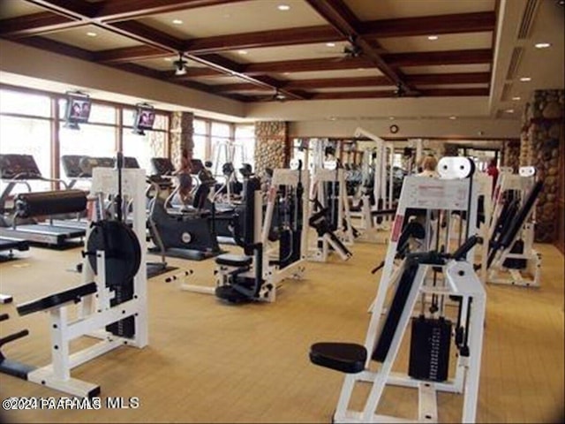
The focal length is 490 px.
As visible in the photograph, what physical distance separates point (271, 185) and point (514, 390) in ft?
10.8

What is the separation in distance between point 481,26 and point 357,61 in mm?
2996

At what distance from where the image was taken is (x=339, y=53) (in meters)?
8.66

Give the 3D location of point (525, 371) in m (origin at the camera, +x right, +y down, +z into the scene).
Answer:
(1.68, 1.10, 3.37)

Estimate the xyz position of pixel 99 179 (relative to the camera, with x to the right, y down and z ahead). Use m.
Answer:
(-1.38, -0.24, 3.68)

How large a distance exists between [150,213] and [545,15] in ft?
17.5

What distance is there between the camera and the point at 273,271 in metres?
5.05

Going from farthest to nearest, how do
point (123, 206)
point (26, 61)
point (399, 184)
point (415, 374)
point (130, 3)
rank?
1. point (399, 184)
2. point (26, 61)
3. point (130, 3)
4. point (123, 206)
5. point (415, 374)

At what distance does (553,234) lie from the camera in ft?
29.8

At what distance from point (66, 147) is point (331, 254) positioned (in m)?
6.28

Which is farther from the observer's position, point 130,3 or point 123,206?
point 130,3

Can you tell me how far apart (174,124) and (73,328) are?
34.0ft

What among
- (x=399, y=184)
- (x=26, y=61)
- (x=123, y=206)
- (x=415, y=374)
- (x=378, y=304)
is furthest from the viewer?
(x=399, y=184)

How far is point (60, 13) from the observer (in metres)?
6.36

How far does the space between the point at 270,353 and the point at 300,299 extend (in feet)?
5.03

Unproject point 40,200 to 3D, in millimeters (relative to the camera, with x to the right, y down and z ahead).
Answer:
(-1844, -84, 3719)

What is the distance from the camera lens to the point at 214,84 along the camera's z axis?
12281 mm

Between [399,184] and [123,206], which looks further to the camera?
[399,184]

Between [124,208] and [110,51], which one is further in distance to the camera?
[110,51]

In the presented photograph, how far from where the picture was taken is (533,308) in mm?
4891

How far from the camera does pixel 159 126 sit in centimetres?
1276

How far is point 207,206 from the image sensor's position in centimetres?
795

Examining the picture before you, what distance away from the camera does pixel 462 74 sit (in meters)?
10.0
